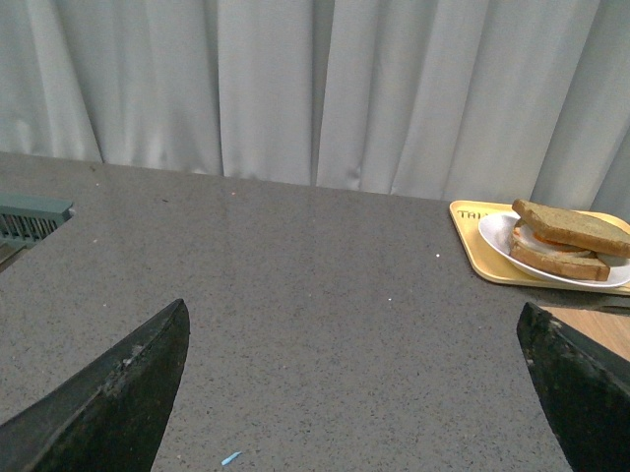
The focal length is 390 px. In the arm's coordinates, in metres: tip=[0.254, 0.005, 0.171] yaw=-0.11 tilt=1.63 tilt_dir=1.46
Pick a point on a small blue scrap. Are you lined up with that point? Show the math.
Small blue scrap: at (230, 457)
Spot straight below the gripper: below the picture
Error right in the picture ≈ -0.069 m
Error up in the picture ≈ 0.119 m
Picture right, in the arm's axes = (cos(yaw), sin(yaw)) = (cos(-0.11), sin(-0.11)) = (0.994, -0.110)
Picture up, in the arm's axes = (-sin(yaw), cos(yaw)) = (0.110, 0.994)
Move = error right × picture right + error up × picture up = -0.069 × (0.994, -0.110) + 0.119 × (0.110, 0.994) = (-0.055, 0.126) m
Target = tip + move = (0.254, 0.005) + (-0.055, 0.126) = (0.199, 0.131) m
Distance to move = √((-0.055)² + 0.126²) = 0.137 m
Lined up (within 0.02 m)? 0.137 ≥ 0.02, so no
